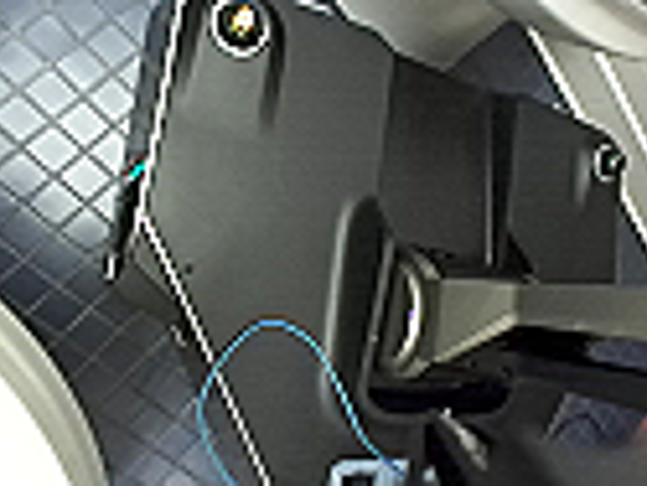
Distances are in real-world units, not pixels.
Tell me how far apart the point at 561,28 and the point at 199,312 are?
18.42 inches

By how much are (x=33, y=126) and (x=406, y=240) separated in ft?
1.656

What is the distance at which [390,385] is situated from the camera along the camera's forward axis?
50.4 centimetres

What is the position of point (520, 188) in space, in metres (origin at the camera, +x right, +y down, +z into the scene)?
(0.258, -0.071, 0.589)

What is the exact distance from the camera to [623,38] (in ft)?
1.539

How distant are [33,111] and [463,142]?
56.3 centimetres

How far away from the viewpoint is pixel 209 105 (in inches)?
17.44

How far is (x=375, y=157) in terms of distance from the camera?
0.509 meters

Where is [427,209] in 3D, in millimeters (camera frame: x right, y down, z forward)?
(129, -42, 570)

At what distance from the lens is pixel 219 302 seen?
0.430m

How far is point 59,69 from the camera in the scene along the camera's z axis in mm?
644

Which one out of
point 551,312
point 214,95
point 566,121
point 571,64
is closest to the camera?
point 551,312

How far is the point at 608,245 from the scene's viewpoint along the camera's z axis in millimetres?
663

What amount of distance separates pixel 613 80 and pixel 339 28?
87.0 centimetres

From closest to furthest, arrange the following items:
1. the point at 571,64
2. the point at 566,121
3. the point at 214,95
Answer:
the point at 214,95 → the point at 566,121 → the point at 571,64

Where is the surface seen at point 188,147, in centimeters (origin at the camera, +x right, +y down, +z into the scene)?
(-12.1, -8.7, 43.3)

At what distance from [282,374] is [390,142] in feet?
0.989

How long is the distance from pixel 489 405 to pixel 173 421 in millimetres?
468

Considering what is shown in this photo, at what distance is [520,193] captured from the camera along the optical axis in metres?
0.589

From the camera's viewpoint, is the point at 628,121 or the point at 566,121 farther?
the point at 628,121

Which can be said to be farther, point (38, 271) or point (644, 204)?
point (644, 204)

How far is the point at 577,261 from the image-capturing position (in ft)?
2.076

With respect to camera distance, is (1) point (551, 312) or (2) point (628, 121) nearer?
(1) point (551, 312)
